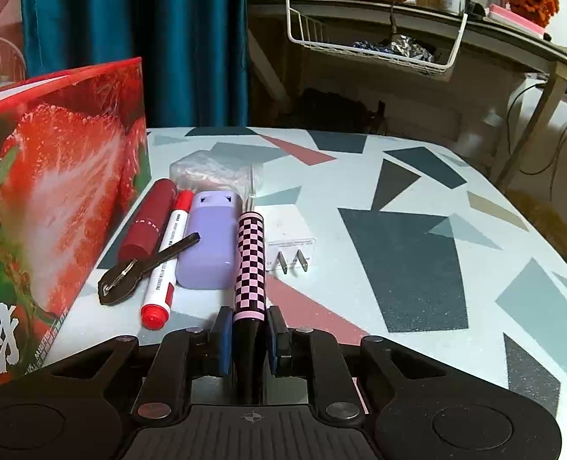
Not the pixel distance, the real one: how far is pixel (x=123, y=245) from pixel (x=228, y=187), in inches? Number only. 4.4
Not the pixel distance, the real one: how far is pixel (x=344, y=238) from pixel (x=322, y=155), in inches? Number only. 7.6
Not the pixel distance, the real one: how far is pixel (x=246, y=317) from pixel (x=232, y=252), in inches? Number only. 3.1
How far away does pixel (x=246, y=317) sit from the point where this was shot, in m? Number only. 0.125
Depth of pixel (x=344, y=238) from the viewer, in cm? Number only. 25.7
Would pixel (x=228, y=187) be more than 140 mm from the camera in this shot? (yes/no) yes
